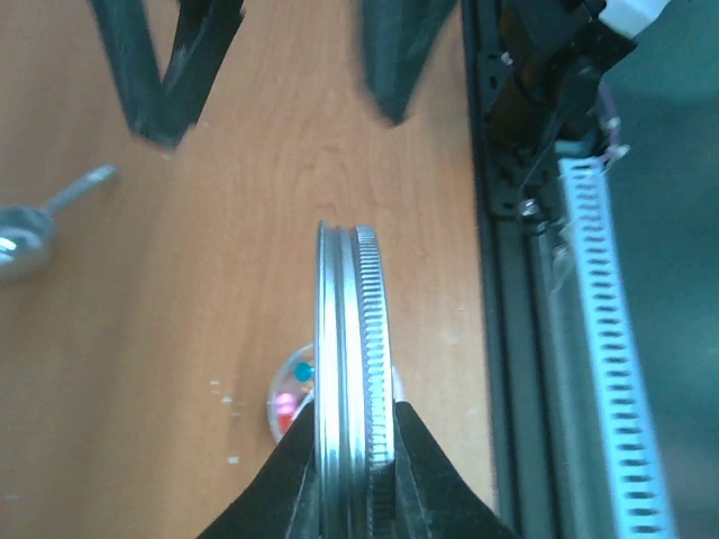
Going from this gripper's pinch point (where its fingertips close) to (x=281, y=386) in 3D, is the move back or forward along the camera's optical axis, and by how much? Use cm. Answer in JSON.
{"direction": "forward", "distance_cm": 22.8}

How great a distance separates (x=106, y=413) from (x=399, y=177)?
11.93 inches

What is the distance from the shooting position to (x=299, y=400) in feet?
1.02

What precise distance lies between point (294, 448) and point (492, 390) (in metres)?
0.30

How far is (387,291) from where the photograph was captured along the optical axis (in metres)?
0.36

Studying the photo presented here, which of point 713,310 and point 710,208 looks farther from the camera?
point 710,208

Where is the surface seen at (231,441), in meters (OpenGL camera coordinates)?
(-0.087, -0.120, -0.309)

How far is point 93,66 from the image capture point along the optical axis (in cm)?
42.0

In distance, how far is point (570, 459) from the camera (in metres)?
0.33

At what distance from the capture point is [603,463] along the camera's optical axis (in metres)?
0.33

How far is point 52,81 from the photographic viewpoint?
40.8cm

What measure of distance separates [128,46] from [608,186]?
0.44 metres

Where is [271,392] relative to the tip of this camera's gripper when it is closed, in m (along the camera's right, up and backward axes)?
(-0.062, -0.054, -0.227)

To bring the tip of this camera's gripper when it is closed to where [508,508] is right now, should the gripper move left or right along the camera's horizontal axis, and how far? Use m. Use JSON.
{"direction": "right", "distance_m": 0.109}

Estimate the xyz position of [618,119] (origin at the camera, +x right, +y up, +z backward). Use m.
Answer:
(0.278, 0.161, -0.459)

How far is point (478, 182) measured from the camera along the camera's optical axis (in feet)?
1.35

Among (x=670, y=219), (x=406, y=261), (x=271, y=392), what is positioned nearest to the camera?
(x=271, y=392)

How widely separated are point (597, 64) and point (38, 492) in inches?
18.89

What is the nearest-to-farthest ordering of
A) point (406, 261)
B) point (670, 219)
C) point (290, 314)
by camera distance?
point (290, 314) < point (406, 261) < point (670, 219)

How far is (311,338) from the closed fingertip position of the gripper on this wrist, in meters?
0.25

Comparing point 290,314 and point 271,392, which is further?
point 290,314

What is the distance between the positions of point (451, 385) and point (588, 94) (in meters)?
0.24

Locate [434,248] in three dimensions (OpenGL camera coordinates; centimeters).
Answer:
(6.9, 2.0, -38.3)

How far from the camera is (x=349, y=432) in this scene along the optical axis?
0.07 meters

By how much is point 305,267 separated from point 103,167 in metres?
0.19

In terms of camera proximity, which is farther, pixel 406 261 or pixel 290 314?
pixel 406 261

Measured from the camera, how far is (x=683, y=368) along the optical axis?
36.4 cm
